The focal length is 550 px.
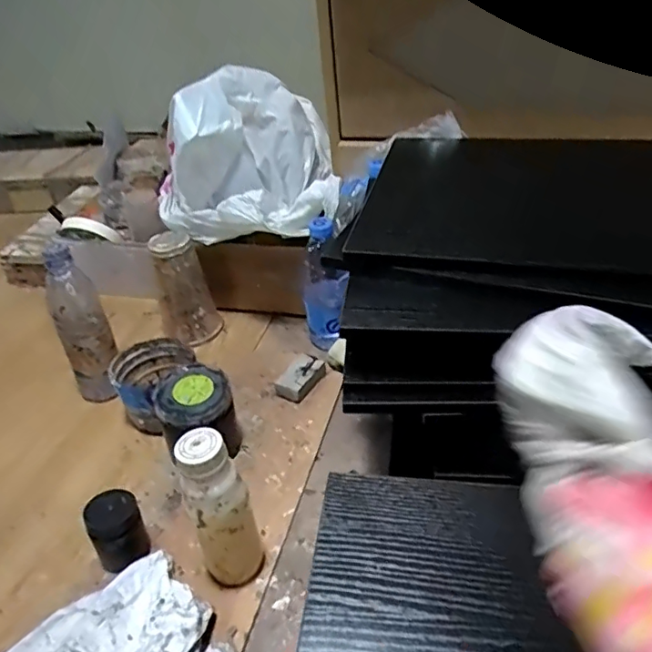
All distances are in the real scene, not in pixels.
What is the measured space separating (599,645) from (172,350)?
56.7 centimetres

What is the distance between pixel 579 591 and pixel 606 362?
0.151m

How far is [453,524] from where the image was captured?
368mm

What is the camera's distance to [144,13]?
1.249 m

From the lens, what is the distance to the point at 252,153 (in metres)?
0.741

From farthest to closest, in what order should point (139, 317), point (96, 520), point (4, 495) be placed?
point (139, 317), point (4, 495), point (96, 520)

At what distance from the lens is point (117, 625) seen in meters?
0.464

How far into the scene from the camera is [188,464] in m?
0.431

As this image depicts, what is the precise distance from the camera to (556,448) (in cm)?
38.2

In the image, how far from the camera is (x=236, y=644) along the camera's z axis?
1.542ft

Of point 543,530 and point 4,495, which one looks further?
point 4,495

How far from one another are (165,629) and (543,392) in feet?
1.179

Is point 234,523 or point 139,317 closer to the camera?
point 234,523

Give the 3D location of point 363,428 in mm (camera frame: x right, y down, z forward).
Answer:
(45, 123, 658)

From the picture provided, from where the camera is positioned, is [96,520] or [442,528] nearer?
[442,528]

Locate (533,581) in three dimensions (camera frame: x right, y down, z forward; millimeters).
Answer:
(126, 156, 333)

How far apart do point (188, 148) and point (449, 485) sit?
52.1 centimetres

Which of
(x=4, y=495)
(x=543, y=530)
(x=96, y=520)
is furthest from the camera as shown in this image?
(x=4, y=495)

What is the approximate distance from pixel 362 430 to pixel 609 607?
37.8cm

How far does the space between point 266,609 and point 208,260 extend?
0.473m

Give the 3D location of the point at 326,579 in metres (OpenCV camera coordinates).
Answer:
(0.000, 0.159, 0.343)

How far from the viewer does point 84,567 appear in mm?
543

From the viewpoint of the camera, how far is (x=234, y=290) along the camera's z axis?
852 millimetres
